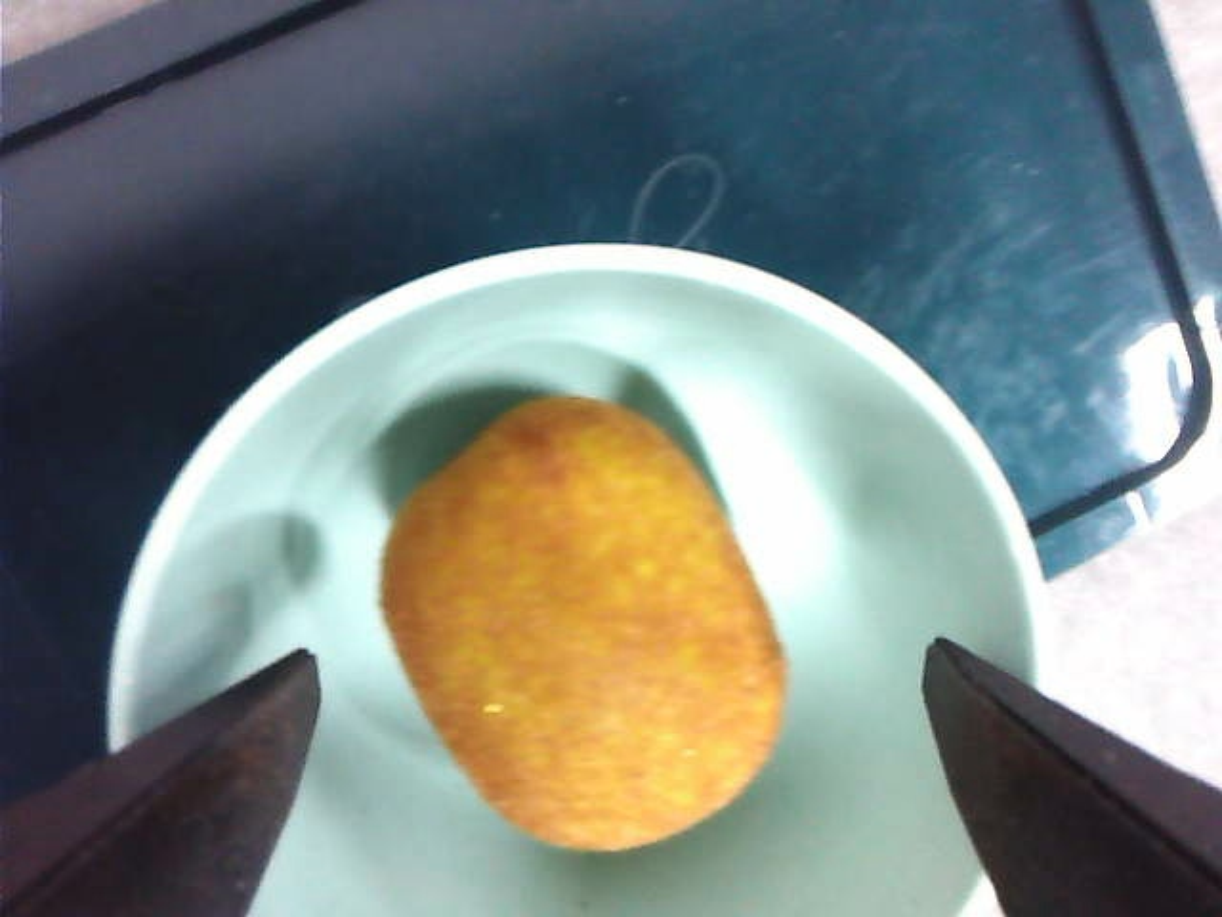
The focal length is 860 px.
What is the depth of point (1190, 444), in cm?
18.3
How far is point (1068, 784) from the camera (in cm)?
8.8
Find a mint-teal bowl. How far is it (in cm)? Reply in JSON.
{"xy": [898, 480], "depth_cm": 13.5}
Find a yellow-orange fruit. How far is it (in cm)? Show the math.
Location: (583, 619)
Opposite edges: (483, 430), (683, 830)
Apparent span = √((683 − 483)² + (830 − 430)²) = 447 px
Real span ≈ 6.8 cm
Depth = focal length × real span / apparent span = 860 × 6.8 / 447 = 13.1 cm
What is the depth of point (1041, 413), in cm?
17.9
